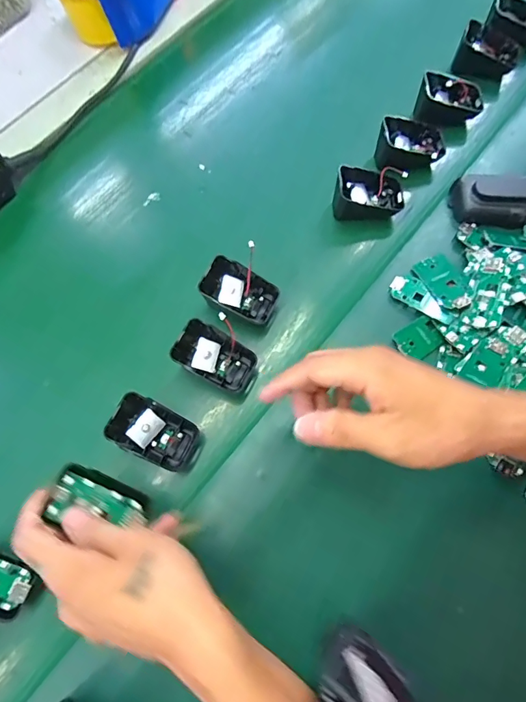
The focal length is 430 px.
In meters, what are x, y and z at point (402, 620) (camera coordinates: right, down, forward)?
(0.102, 0.197, 0.314)

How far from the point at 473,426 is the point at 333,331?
0.178 metres

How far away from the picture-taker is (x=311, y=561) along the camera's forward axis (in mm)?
329

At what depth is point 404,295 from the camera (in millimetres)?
403

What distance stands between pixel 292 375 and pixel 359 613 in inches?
7.28

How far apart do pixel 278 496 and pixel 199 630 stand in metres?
0.133

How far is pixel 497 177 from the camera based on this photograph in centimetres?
42.6

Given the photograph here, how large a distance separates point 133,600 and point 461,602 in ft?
0.794

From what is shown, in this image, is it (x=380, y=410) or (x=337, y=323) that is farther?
(x=337, y=323)

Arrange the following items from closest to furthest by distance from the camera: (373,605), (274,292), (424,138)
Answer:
1. (373,605)
2. (274,292)
3. (424,138)

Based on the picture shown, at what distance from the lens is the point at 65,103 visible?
543mm

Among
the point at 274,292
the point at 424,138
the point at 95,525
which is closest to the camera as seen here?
the point at 95,525

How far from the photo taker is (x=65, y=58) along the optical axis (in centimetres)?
56.2

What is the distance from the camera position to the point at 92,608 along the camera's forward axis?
0.243 m

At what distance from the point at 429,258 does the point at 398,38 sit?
1095mm

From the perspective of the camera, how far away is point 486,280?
1.281 ft

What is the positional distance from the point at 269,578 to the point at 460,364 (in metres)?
0.241

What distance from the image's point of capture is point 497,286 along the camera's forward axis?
0.386m

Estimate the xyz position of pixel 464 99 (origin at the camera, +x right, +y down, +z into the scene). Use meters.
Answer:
(0.225, -0.281, 0.487)

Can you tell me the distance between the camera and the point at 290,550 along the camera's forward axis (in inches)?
13.11

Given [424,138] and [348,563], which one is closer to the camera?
[348,563]

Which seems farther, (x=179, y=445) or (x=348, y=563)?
(x=179, y=445)

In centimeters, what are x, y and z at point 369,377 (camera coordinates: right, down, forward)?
(6.4, 1.6, 25.9)
